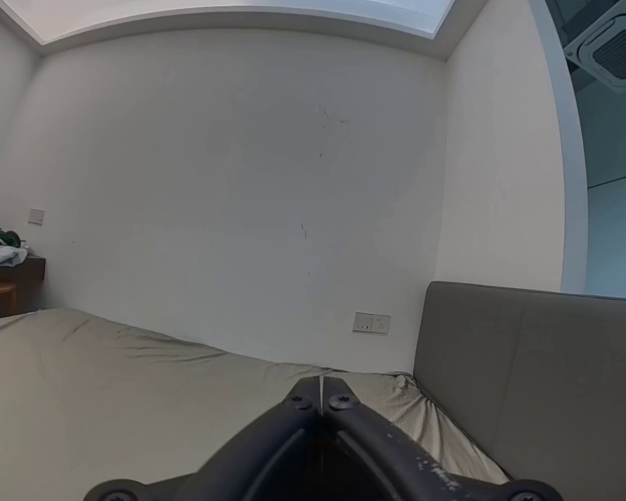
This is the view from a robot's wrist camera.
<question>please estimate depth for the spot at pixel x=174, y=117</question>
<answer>1.441 m</answer>
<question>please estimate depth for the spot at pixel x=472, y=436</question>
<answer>0.700 m</answer>
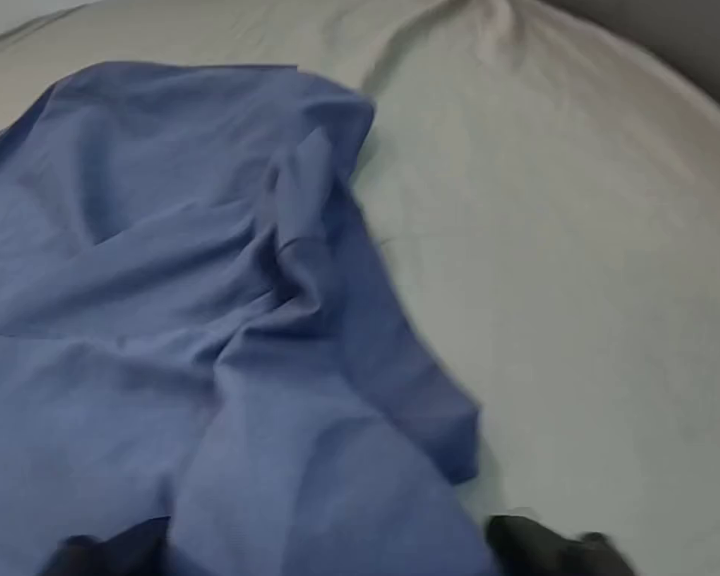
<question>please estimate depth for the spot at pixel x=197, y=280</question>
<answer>0.144 m</answer>
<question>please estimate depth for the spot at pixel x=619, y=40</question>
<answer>0.442 m</answer>
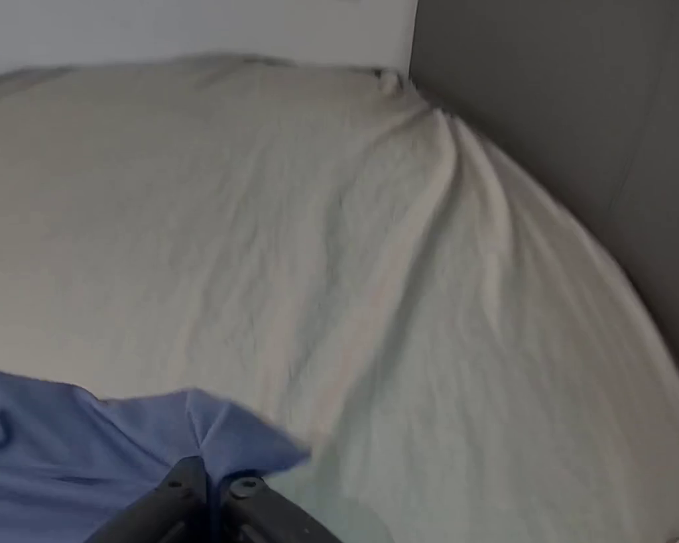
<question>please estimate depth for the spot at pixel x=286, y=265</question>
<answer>0.302 m</answer>
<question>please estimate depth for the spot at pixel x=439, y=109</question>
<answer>0.815 m</answer>
